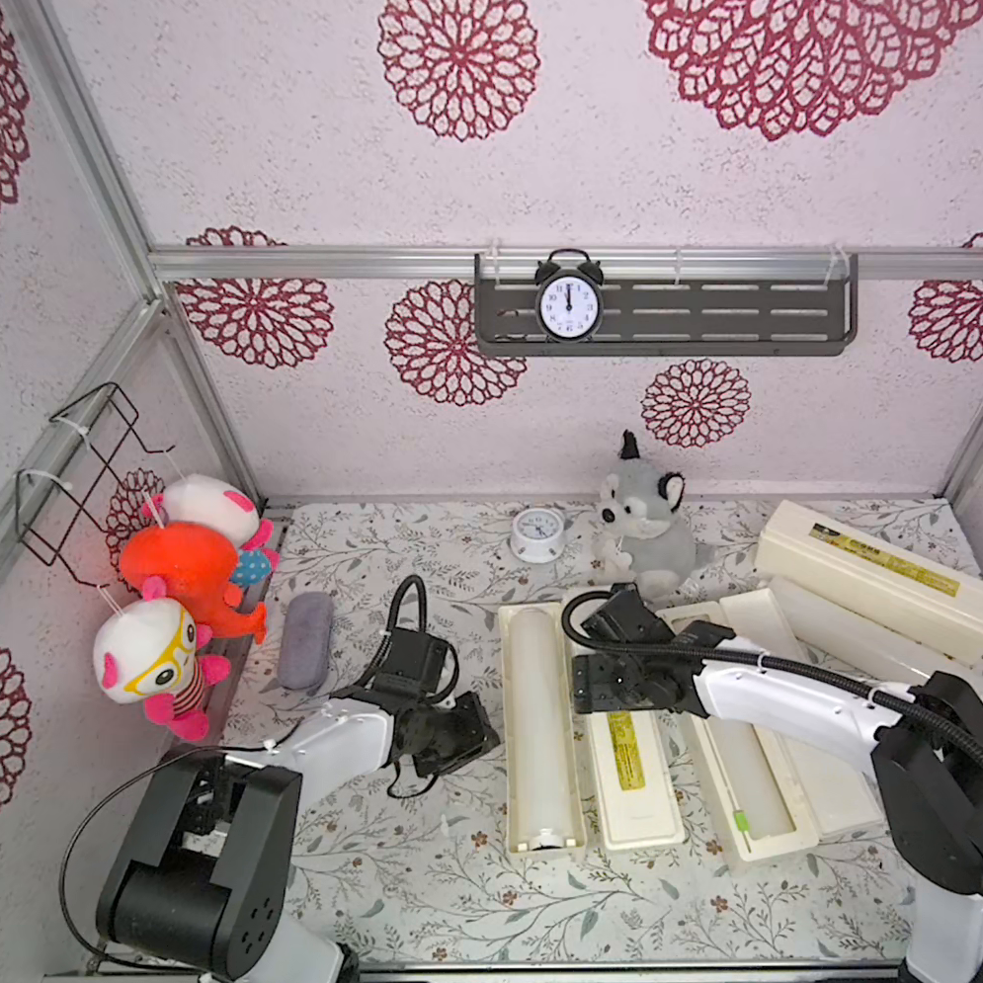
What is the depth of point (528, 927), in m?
0.82
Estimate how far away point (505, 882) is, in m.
0.85
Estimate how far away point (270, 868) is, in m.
0.47
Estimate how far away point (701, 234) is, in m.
0.94
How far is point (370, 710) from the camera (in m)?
0.66
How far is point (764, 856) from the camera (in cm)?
79.8
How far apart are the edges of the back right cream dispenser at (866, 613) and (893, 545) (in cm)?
10.5
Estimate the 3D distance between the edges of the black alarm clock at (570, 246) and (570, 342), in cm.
12.3
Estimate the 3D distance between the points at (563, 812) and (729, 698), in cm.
31.4
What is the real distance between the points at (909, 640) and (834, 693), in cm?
53.5
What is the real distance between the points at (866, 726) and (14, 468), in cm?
82.8
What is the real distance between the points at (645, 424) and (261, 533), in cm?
60.3
